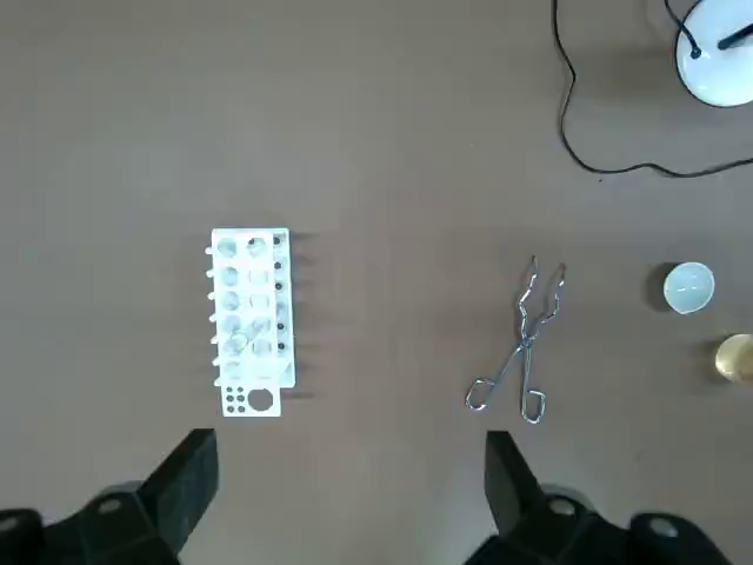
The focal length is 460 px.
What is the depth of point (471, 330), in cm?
62.8
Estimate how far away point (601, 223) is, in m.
0.600
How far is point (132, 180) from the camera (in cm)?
59.9
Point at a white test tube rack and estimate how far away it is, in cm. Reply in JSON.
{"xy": [248, 323], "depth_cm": 53.1}
